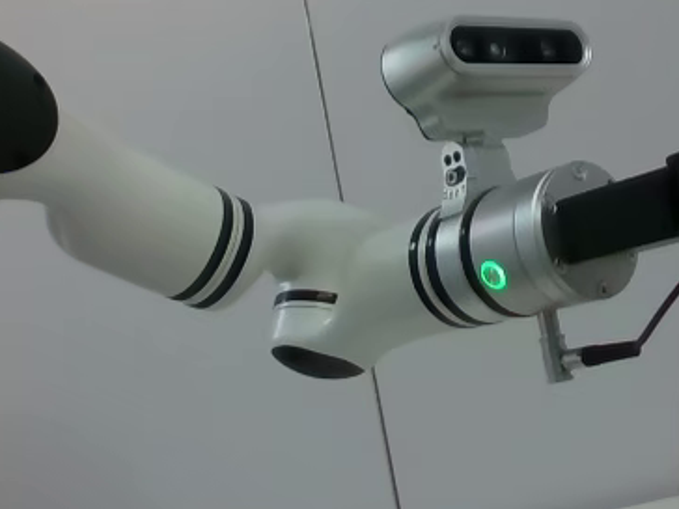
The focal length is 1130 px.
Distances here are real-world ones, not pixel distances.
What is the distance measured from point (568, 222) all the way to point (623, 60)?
0.52m

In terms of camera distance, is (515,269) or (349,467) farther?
(349,467)

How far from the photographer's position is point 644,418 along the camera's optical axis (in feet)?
2.96

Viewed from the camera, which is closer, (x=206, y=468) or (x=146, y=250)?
(x=146, y=250)

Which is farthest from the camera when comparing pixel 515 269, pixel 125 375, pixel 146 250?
pixel 125 375

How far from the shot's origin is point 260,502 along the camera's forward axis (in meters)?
0.87

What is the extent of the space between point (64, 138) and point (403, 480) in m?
0.49

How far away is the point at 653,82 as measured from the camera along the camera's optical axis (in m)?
0.90

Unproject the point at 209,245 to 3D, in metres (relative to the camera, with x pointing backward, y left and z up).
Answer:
(-0.523, 0.059, 0.004)

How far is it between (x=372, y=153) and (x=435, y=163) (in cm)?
5.1

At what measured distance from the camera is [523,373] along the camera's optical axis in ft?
2.93

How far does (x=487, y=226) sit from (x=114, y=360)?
18.62 inches

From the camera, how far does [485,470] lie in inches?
34.98

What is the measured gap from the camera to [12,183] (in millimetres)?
475

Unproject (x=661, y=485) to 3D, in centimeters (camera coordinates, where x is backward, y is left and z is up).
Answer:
(-90.3, -26.1, -18.8)

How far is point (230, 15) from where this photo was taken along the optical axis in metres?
0.87

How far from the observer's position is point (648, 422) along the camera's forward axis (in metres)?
0.90

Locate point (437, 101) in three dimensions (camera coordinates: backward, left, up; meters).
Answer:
(-0.478, -0.041, 0.065)

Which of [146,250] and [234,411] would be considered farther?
[234,411]

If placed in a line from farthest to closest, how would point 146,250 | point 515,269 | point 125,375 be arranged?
point 125,375
point 146,250
point 515,269

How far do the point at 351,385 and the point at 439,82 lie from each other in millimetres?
444

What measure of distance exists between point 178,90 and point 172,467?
0.935ft

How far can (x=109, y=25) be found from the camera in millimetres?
858
